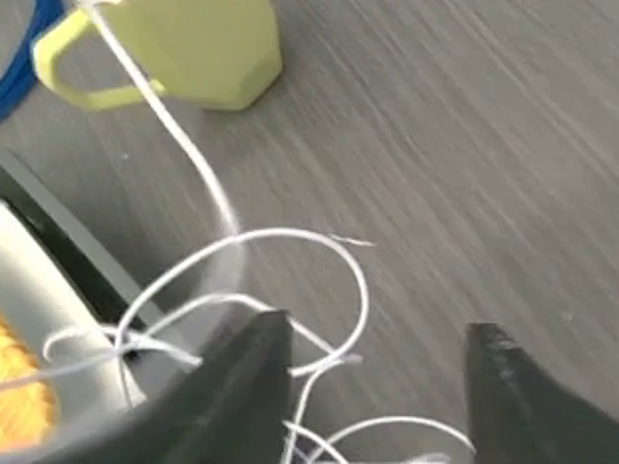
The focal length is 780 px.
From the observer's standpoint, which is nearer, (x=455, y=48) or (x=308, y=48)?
(x=455, y=48)

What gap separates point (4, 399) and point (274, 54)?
21.9 centimetres

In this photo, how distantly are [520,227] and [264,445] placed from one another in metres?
0.27

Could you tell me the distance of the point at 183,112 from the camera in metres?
0.47

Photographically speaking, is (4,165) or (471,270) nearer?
(471,270)

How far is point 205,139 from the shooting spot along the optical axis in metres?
0.45

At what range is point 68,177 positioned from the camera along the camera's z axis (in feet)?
1.57

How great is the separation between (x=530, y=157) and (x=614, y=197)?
45 mm

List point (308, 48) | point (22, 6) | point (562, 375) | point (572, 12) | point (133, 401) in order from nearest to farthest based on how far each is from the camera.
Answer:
1. point (562, 375)
2. point (133, 401)
3. point (572, 12)
4. point (308, 48)
5. point (22, 6)

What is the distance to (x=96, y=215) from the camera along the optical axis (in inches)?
17.98

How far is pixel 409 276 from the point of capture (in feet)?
1.21

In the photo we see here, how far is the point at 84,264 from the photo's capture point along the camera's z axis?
1.308ft

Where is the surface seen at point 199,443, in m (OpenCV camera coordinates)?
(-0.012, 0.023, 0.086)

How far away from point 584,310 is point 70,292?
246 mm

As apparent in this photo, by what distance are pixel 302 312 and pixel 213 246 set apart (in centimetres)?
6.6

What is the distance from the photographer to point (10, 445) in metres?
0.33

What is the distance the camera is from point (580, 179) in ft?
1.16

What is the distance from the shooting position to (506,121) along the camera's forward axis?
15.03 inches

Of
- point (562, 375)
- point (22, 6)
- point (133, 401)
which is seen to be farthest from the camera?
point (22, 6)

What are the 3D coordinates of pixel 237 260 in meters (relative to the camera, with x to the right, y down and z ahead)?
(-0.037, 0.015, 0.408)

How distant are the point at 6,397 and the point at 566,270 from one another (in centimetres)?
24.8

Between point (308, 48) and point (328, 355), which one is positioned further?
point (308, 48)

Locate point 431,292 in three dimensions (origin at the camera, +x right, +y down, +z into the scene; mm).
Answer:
(57, 28, 360)
